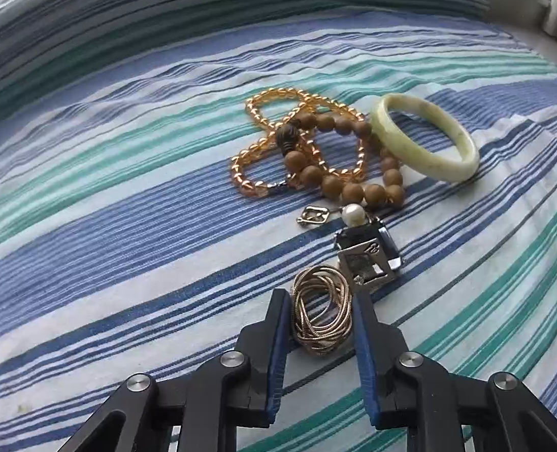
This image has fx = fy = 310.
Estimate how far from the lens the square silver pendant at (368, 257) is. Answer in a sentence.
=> That's 0.134 m.
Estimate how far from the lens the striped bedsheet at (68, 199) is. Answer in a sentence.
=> That's 0.165 m.
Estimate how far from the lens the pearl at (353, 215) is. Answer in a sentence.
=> That's 0.146 m.
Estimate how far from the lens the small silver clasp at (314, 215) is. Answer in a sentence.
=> That's 0.155 m.
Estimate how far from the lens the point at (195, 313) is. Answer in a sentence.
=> That's 0.128 m.
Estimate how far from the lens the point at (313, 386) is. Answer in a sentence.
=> That's 0.110 m.
